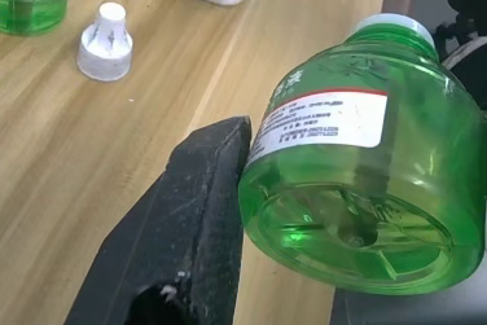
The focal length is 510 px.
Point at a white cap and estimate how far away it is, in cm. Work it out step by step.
Position in the image: (104, 58)
Edge pixels: (82, 37), (133, 46)
Apparent size = √((133 − 82)² + (46 − 37)²) = 52 px
Physical size ≈ 2.6 cm
Distance from the camera = focal length × physical size / apparent size = 510 × 2.6 / 52 = 25.5 cm
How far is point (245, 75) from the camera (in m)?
0.328
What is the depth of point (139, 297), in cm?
5.7
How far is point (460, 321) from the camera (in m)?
0.321
